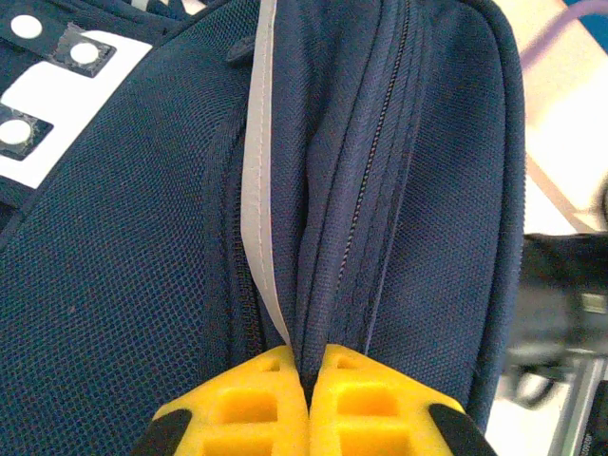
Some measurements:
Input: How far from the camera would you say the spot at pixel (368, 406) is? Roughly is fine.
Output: The spot at pixel (368, 406) sits about 7 cm away.
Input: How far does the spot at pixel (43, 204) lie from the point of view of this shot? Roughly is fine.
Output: Roughly 14 cm.
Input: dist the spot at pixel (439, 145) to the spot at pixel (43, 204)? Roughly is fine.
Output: Close to 14 cm.
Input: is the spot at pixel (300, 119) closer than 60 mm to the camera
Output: no
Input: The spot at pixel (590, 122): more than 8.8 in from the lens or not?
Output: yes
